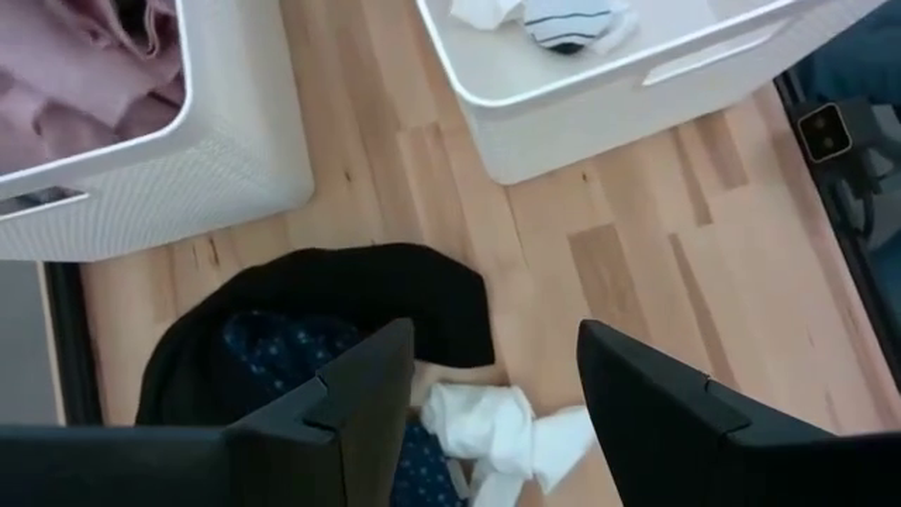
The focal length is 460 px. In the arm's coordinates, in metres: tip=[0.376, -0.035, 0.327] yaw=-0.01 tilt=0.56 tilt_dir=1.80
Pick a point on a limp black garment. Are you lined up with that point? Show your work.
Limp black garment: pixel (359, 288)
Where the gripper would land: (517, 344)
Error right in the image ≈ -0.124 m
Error up in the image ≈ 0.045 m
Image right, in the arm's axes = (cos(yaw), sin(yaw)) = (cos(-0.01), sin(-0.01)) = (1.000, -0.010)
Image up, in the arm's axes = (-sin(yaw), cos(yaw)) = (0.010, 1.000)
Move = error right · image right + error up · image up = -0.124 · (1.000, -0.010) + 0.045 · (0.010, 1.000) = (-0.124, 0.046) m
Target = tip + move = (0.376, -0.035) + (-0.124, 0.046) = (0.252, 0.011) m
Length of the move = √((-0.124)² + 0.046²) = 0.132 m
Lined up (within 0.02 m)? 0.132 ≥ 0.02, so no
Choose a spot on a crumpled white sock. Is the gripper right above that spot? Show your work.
Crumpled white sock: pixel (500, 428)
Where the gripper would land: (517, 344)
Error right in the image ≈ -0.014 m
Error up in the image ≈ -0.068 m
Image right, in the arm's axes = (cos(yaw), sin(yaw)) = (cos(-0.01), sin(-0.01)) = (1.000, -0.010)
Image up, in the arm's axes = (-sin(yaw), cos(yaw)) = (0.010, 1.000)
Move = error right · image right + error up · image up = -0.014 · (1.000, -0.010) + (-0.068) · (0.010, 1.000) = (-0.015, -0.068) m
Target = tip + move = (0.376, -0.035) + (-0.015, -0.068) = (0.361, -0.103) m
Length of the move = √((-0.015)² + (-0.068)²) = 0.070 m
Lined up (within 0.02 m)? 0.070 ≥ 0.02, so no
